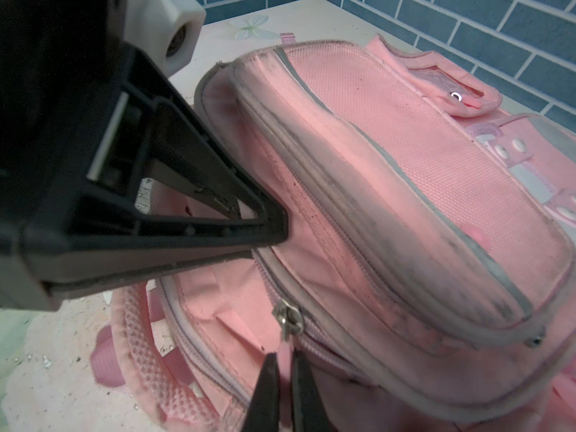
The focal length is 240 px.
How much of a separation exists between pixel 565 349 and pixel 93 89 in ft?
0.756

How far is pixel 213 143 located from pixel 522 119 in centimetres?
28.4

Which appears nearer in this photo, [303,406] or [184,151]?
[303,406]

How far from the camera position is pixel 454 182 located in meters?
0.153

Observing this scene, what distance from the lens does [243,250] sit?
3.78 inches

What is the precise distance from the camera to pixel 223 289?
0.117 meters

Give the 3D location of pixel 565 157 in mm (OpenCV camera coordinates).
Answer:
(231, -46, 210)

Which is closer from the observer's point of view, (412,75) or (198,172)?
(198,172)

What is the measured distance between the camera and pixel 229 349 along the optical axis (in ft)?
0.364

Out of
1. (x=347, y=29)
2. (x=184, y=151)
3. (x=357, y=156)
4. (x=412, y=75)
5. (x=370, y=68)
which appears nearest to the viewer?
(x=184, y=151)

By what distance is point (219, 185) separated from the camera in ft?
0.331

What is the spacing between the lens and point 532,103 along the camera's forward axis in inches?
15.92

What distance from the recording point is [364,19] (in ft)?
1.880

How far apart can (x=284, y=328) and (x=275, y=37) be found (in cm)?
52.6

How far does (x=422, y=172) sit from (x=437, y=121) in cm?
7.1

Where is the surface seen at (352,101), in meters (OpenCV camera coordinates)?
(0.047, -0.076, 0.179)

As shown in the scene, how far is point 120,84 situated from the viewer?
0.216 ft

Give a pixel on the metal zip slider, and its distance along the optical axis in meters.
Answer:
[289, 318], 0.098 meters
